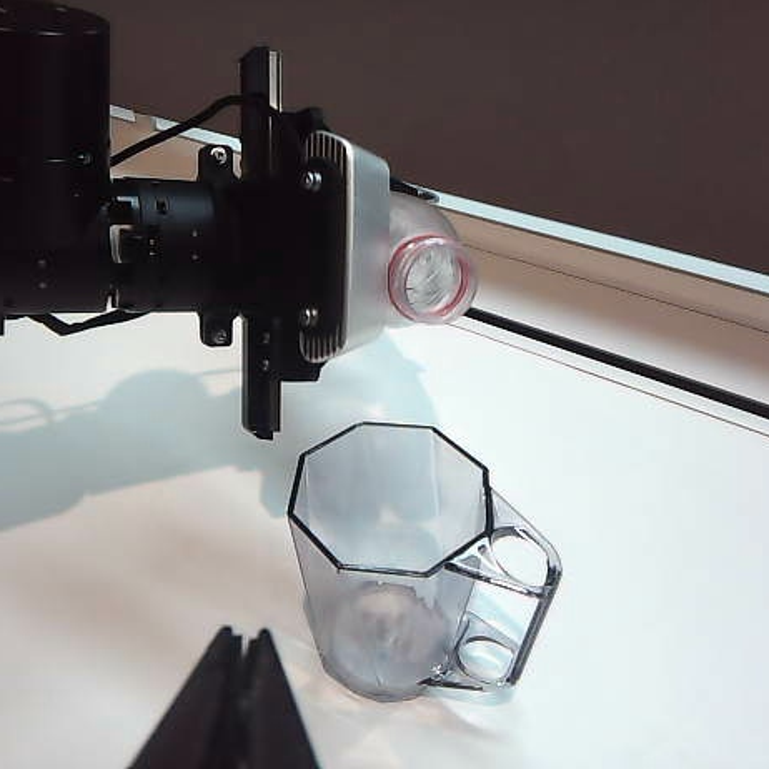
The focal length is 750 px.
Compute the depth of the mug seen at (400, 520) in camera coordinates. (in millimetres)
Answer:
The depth is 356 millimetres.
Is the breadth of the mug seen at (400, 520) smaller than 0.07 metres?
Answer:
no
